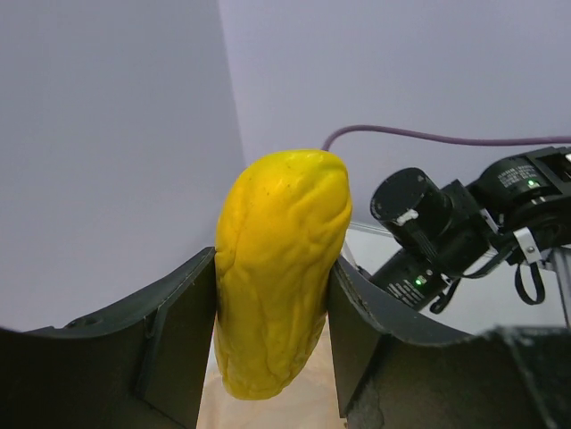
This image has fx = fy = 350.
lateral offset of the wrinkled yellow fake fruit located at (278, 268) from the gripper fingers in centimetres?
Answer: 0.4 to the right
